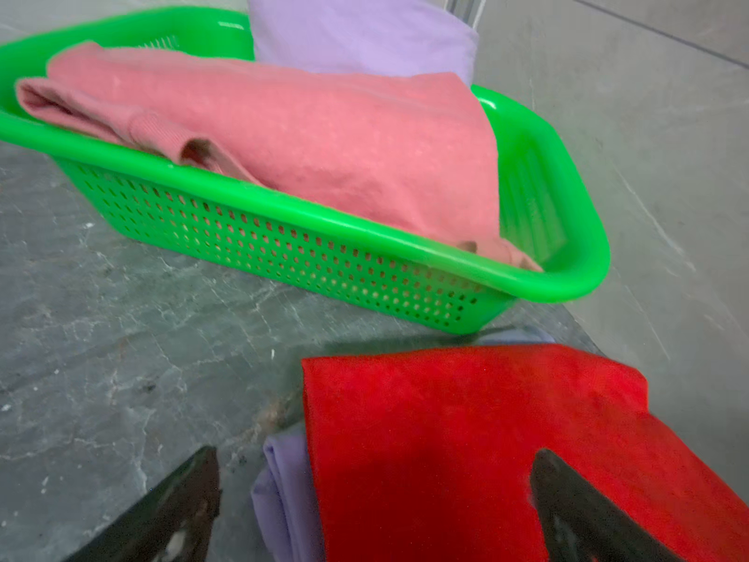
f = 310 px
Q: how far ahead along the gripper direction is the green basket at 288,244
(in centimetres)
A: Approximately 11.6 cm.
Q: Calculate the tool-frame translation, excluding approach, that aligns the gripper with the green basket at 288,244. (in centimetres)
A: 5.2 cm to the left, 2.1 cm up.
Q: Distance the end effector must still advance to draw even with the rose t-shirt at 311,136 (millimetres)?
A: Approximately 141 mm.
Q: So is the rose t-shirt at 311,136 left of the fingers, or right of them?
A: Left.
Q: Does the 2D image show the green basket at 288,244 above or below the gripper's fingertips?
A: Above.
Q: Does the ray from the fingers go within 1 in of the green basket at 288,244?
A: No.
